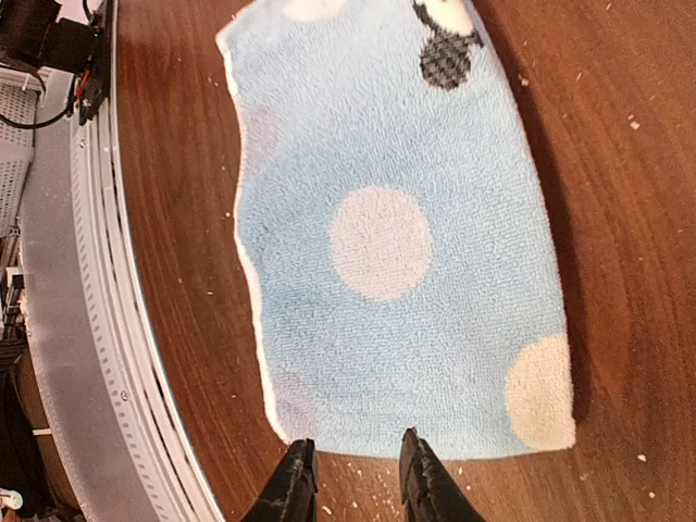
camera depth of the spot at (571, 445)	108 mm.
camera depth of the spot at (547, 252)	115 mm.
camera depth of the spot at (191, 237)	222 mm.
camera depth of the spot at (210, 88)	215 mm.
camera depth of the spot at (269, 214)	166 mm.
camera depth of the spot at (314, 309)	161 mm.
